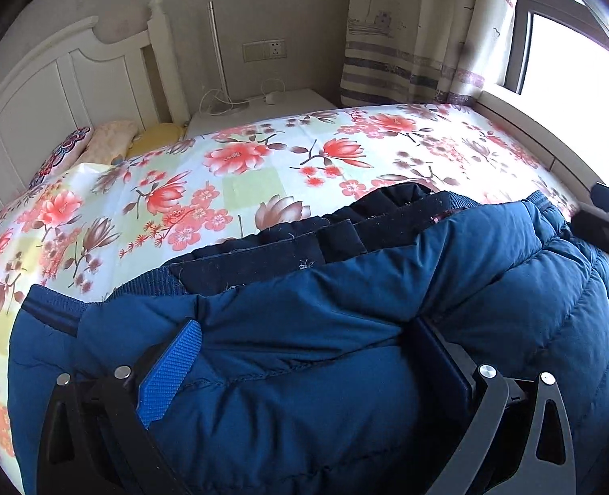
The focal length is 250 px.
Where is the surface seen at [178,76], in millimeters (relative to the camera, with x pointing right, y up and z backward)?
(-474, 644, -680)

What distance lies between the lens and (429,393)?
0.074 m

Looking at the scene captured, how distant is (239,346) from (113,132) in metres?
0.968

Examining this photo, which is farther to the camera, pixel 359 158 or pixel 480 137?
pixel 480 137

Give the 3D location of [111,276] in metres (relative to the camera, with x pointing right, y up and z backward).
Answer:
(-0.168, -0.024, -0.167)

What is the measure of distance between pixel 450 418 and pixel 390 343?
4.3 cm

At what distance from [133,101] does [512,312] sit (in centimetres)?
113.5

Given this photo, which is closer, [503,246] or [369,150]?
[503,246]

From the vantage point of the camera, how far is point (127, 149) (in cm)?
64.4

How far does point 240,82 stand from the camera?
31.57 inches

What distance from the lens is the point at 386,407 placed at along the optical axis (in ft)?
0.238

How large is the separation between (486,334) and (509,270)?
39 mm

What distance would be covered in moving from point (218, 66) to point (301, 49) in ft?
1.105

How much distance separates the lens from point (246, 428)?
0.236ft

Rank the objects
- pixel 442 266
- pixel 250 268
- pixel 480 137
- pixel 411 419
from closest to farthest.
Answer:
pixel 411 419
pixel 442 266
pixel 250 268
pixel 480 137

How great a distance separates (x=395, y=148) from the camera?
0.875ft

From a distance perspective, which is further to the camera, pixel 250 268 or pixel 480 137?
pixel 480 137

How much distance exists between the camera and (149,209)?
217mm

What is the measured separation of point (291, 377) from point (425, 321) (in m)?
0.059

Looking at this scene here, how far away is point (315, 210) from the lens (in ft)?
0.663

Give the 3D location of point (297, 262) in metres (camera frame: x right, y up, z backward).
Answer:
(-0.003, -0.008, -0.127)

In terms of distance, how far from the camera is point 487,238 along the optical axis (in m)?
0.102

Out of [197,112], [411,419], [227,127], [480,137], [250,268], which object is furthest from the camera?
[197,112]
